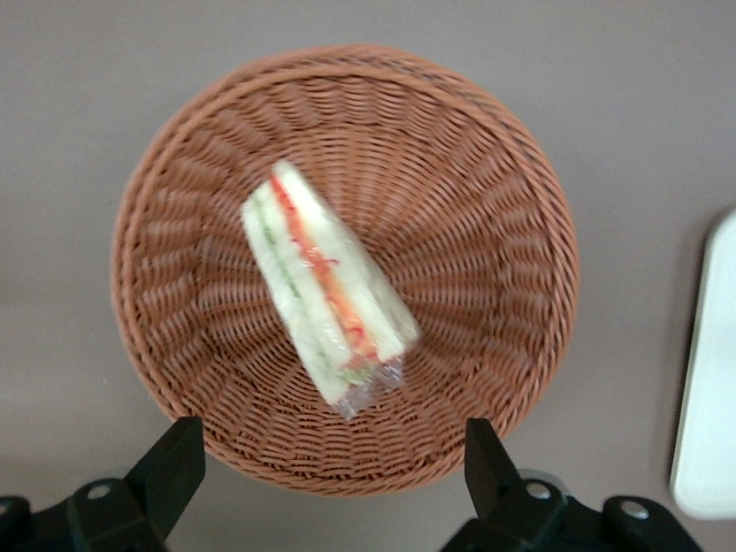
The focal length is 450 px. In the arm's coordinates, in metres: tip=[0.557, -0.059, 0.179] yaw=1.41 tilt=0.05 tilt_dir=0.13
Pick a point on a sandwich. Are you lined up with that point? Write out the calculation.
Sandwich: at (328, 299)
Going straight down, the gripper lands at: (343, 368)
Offset right in the picture ≈ -0.008 m
Offset up in the picture ≈ 0.028 m
Picture right, in the arm's axes = (cos(yaw), sin(yaw)) = (cos(1.41), sin(1.41)) = (0.160, 0.987)
Picture up, in the arm's axes = (-sin(yaw), cos(yaw)) = (-0.987, 0.160)
Move = offset right × picture right + offset up × picture up = -0.008 × (0.160, 0.987) + 0.028 × (-0.987, 0.160) = (-0.029, -0.003) m
New position = tip + move = (0.557, -0.059) + (-0.029, -0.003) = (0.528, -0.062) m
Distance to move = √((-0.029)² + (-0.003)²) = 0.029 m
Lined up (within 0.02 m)? 0.029 ≥ 0.02, so no
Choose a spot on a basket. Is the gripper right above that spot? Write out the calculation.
Basket: at (483, 230)
Going straight down, the gripper lands at: (343, 368)
Offset right in the picture ≈ 0.096 m
Offset up in the picture ≈ 0.054 m
Picture right, in the arm's axes = (cos(yaw), sin(yaw)) = (cos(1.41), sin(1.41)) = (0.160, 0.987)
Picture up, in the arm's axes = (-sin(yaw), cos(yaw)) = (-0.987, 0.160)
Move = offset right × picture right + offset up × picture up = 0.096 × (0.160, 0.987) + 0.054 × (-0.987, 0.160) = (-0.038, 0.103) m
New position = tip + move = (0.557, -0.059) + (-0.038, 0.103) = (0.519, 0.044) m
Distance to move = √((-0.038)² + 0.103²) = 0.110 m
Lined up (within 0.02 m)? 0.110 ≥ 0.02, so no
